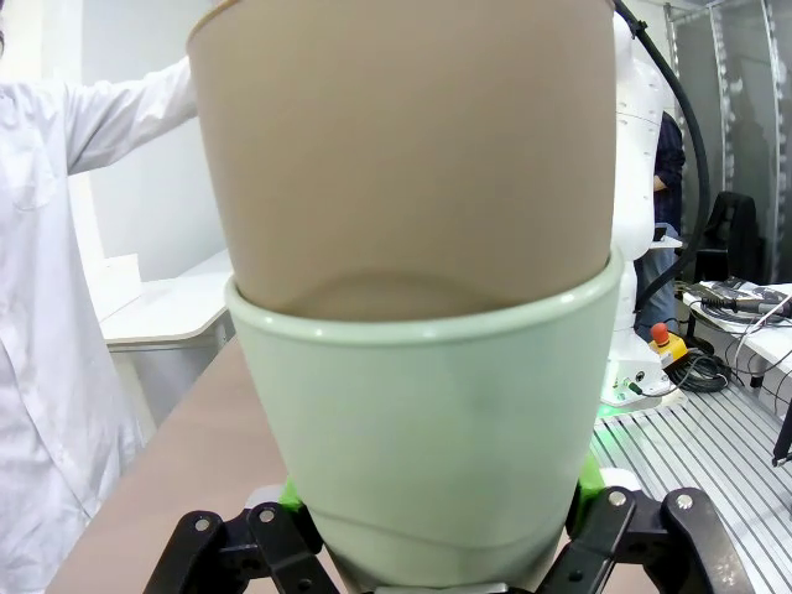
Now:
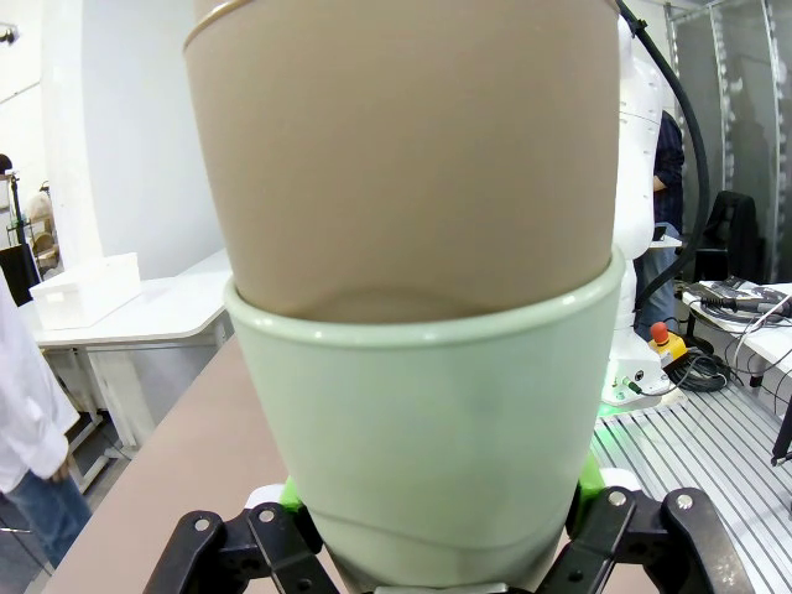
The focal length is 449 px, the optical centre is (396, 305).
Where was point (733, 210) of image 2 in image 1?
[733, 211]
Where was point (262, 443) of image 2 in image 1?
[264, 444]
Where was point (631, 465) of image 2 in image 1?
[632, 465]
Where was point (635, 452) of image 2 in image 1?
[635, 452]
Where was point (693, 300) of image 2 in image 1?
[694, 300]
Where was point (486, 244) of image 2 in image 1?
[489, 248]
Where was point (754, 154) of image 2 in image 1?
[754, 154]
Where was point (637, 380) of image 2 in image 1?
[638, 381]
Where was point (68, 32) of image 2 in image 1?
[69, 34]
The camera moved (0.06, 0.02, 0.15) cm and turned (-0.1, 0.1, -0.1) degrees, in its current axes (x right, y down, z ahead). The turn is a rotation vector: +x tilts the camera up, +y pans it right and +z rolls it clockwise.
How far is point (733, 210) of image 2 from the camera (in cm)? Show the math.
Match in image 1: (733, 211)
Lens distortion: too large to triangulate
Depth ≈ 199.2 cm
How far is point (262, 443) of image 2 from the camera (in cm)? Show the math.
Match in image 1: (264, 444)
Lens distortion: too large to triangulate
Depth ≈ 56.4 cm
